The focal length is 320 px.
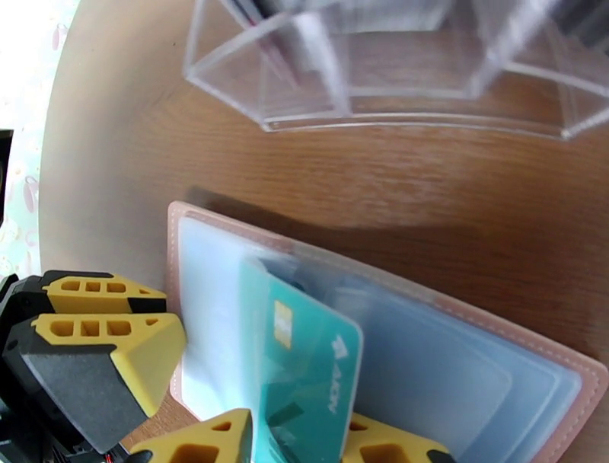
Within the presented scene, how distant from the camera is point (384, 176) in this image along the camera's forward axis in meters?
0.081

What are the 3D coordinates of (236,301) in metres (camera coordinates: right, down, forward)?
(-0.022, 0.017, 0.110)

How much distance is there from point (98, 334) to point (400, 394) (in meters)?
0.103

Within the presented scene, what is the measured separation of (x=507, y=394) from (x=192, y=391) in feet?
0.440

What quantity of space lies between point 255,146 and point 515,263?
0.287 ft

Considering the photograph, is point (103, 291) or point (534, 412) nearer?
point (534, 412)

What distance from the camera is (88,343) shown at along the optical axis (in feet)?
0.281

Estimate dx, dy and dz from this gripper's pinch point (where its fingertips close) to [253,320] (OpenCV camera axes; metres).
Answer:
(-0.015, -0.029, 0.001)

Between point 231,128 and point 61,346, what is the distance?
9.9 cm

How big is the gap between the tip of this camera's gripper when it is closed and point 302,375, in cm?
3.0

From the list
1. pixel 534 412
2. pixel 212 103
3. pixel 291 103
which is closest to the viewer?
pixel 534 412

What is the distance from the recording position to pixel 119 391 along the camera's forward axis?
91 mm

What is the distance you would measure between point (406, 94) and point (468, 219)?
0.120 ft

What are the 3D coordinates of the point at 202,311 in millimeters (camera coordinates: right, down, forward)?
(-38, 24, 122)

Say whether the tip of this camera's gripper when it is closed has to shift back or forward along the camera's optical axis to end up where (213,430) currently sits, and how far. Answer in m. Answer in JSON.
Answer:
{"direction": "back", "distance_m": 0.018}

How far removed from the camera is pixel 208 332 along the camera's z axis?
12.2cm

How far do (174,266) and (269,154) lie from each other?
6.7 centimetres

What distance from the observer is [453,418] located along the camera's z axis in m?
0.072

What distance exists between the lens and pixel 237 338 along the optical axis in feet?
0.359

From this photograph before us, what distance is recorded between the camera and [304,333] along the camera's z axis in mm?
69

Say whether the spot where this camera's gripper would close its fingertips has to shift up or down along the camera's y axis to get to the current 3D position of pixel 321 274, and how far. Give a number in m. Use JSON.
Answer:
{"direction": "up", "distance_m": 0.042}

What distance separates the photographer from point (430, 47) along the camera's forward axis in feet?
0.219

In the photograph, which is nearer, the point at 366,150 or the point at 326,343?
the point at 326,343

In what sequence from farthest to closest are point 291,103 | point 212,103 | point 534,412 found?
point 212,103 > point 291,103 > point 534,412

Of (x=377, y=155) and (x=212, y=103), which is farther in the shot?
(x=212, y=103)

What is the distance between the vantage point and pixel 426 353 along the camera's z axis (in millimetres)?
76

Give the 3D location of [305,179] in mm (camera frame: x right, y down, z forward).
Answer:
(2, -22, 95)
